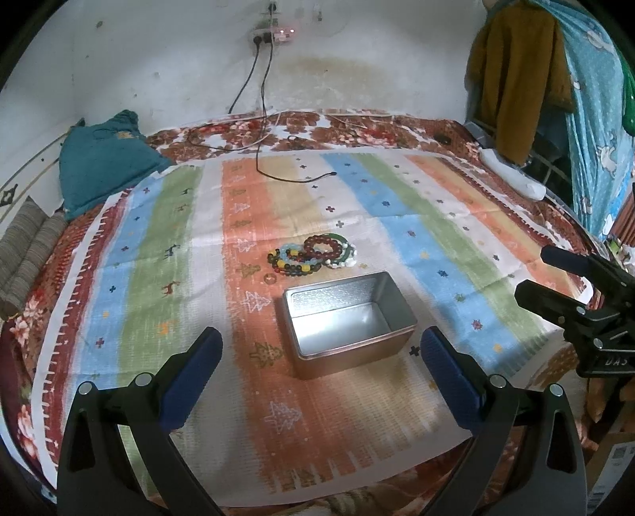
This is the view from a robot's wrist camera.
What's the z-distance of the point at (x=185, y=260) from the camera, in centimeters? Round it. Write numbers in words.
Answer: thirty-eight centimetres
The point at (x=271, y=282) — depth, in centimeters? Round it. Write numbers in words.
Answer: thirty-seven centimetres
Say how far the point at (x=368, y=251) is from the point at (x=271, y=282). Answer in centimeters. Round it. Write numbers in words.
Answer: eighteen centimetres
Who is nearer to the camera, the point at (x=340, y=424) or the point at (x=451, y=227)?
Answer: the point at (x=340, y=424)
